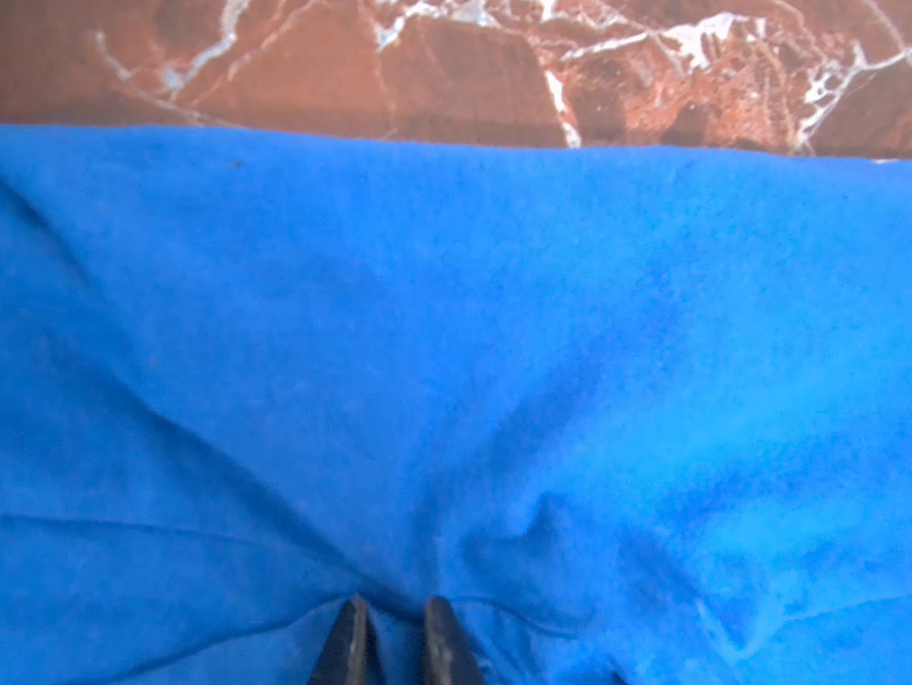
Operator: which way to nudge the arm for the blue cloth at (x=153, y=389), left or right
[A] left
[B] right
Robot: A
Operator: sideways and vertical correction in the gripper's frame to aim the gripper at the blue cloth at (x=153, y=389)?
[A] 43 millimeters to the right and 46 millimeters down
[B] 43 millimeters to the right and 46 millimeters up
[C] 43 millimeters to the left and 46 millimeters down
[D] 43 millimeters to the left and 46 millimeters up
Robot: D
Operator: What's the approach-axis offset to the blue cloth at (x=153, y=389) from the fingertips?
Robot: 13 millimeters.
